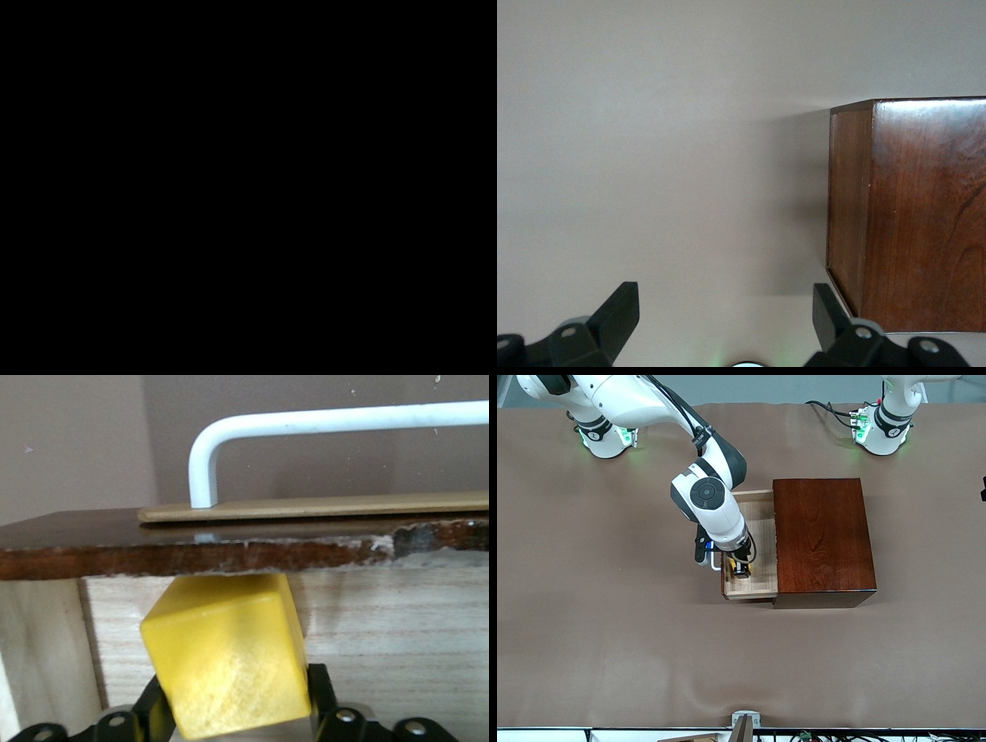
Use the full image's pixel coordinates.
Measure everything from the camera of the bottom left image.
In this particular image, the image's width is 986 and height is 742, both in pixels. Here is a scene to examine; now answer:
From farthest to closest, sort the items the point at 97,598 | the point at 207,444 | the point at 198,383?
the point at 198,383
the point at 97,598
the point at 207,444

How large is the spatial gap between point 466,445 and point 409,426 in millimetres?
161

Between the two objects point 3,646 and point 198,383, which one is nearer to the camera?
point 3,646

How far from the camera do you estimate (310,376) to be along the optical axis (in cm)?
23.6

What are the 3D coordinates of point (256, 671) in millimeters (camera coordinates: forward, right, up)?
(133, 5, -40)

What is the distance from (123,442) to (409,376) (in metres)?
0.196

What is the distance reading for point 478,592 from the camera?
149 mm

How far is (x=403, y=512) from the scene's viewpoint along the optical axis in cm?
10.7

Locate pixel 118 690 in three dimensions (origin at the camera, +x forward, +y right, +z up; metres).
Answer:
(0.190, -0.061, -0.065)

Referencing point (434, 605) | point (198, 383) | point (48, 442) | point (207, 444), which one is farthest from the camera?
point (48, 442)

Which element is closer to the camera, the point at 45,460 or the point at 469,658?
the point at 469,658

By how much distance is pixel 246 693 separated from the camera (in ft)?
0.446

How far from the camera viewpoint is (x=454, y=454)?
24.0cm

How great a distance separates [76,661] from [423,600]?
15.4 centimetres

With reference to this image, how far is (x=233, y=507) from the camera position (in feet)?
0.401

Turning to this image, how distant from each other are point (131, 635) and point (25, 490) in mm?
176

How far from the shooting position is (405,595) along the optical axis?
0.154 meters

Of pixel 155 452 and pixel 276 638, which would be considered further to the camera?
pixel 155 452

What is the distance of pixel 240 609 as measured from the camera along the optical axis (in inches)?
5.05

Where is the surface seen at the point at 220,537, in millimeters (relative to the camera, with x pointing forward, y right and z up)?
(94, -6, 5)

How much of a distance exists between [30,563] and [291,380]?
20.3 centimetres

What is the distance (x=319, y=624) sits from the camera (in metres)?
0.164

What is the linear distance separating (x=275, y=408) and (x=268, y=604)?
6.56 inches
